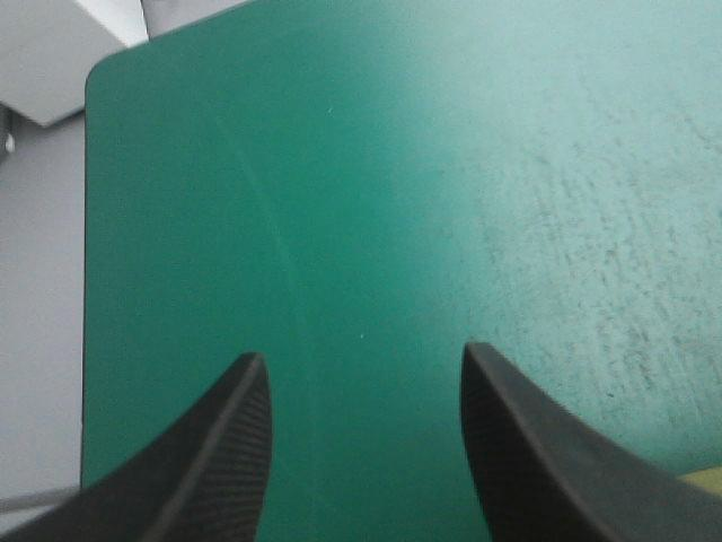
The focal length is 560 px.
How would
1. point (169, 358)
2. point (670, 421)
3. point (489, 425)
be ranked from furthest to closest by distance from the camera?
point (169, 358), point (670, 421), point (489, 425)

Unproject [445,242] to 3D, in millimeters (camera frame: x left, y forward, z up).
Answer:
(-66, 419, 1)

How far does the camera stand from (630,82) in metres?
0.411

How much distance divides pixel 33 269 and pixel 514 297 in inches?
20.32

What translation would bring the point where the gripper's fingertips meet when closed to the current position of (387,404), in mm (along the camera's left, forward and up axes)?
(-20, 277, -83)

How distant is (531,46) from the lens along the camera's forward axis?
0.447 m

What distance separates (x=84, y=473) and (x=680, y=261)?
47.6 centimetres

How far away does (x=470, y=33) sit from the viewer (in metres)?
0.469

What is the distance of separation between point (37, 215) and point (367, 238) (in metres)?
0.422

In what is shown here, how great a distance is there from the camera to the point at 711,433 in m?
0.333

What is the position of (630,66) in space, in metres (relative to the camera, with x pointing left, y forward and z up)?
(-0.201, 0.416, 0.131)

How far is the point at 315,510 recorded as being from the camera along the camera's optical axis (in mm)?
390

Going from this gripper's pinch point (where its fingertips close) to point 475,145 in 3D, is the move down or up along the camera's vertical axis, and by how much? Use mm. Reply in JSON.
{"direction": "up", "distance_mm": 108}

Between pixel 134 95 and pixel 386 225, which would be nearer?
pixel 386 225

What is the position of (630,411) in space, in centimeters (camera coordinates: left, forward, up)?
(-16.9, 34.9, -10.4)

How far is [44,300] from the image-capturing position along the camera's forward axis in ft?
1.953

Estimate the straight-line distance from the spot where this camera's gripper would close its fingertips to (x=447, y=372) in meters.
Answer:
0.283

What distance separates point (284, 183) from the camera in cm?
48.3

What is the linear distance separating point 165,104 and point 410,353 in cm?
35.3

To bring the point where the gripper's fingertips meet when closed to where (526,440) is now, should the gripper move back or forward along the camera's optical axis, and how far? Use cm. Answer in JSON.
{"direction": "back", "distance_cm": 3.8}

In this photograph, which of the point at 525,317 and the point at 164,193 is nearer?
the point at 525,317

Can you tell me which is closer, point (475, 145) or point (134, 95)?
point (475, 145)

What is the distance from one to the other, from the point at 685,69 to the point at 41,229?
2.100ft

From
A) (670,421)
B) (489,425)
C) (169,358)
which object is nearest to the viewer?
(489,425)

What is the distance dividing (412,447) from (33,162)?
564 mm

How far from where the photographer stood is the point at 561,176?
1.333 feet

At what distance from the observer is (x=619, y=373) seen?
1.170ft
